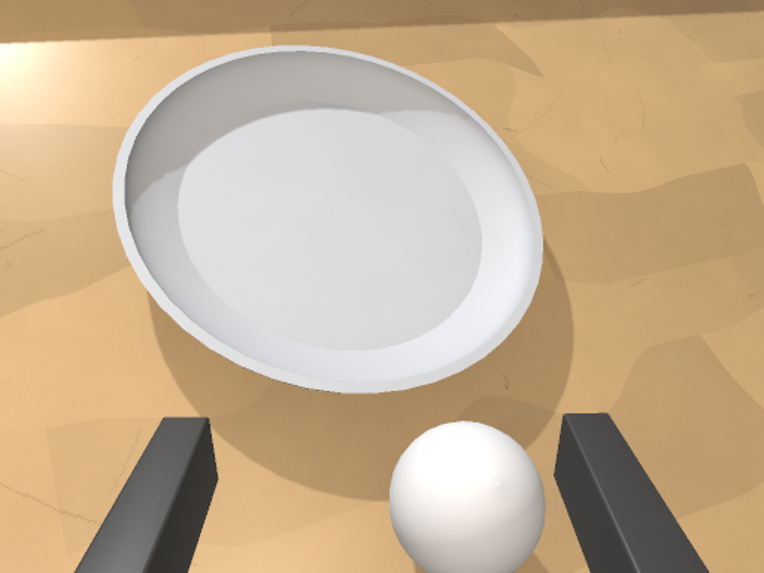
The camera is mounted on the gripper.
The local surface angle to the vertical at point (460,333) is 60°.
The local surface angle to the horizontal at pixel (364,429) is 0°.
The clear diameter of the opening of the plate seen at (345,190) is 6 in.
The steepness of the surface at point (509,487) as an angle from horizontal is 10°.
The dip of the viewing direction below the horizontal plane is 56°.
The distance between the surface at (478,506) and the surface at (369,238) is 4 in.
